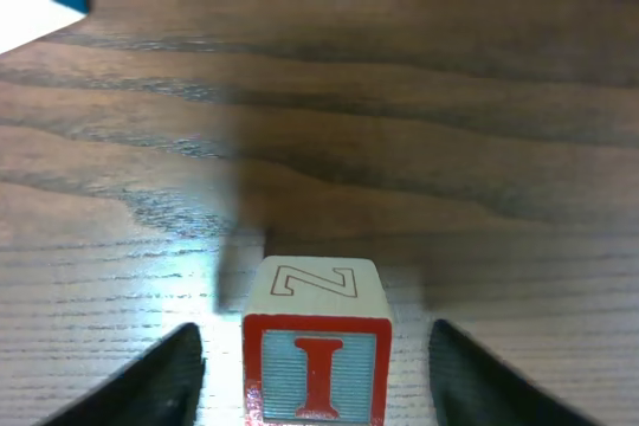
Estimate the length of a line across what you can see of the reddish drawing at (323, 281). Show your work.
Actual size ~ 1.8 cm
Edge pixels: (275, 280), (355, 282)
Apparent size = sqrt((355 - 275)**2 + (282 - 280)**2) = 80 px
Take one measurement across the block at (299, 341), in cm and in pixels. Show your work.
Actual size ~ 2.9 cm
Edge pixels: (243, 341), (391, 341)
Apparent size = 391 - 243 = 148 px
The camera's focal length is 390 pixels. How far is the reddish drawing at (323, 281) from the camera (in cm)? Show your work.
Distance from the camera = focal length * actual size / apparent size = 390 * 1.8 / 80 = 8.8 cm
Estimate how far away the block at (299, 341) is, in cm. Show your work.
Distance from the camera = focal length * actual size / apparent size = 390 * 2.9 / 148 = 7.6 cm
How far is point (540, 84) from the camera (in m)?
0.091
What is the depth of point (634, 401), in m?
0.112
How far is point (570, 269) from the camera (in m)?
0.103
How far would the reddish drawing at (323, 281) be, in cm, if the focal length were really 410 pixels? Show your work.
Distance from the camera = focal length * actual size / apparent size = 410 * 1.8 / 80 = 9.2 cm
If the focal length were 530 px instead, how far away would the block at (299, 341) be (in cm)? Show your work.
Distance from the camera = focal length * actual size / apparent size = 530 * 2.9 / 148 = 10.4 cm
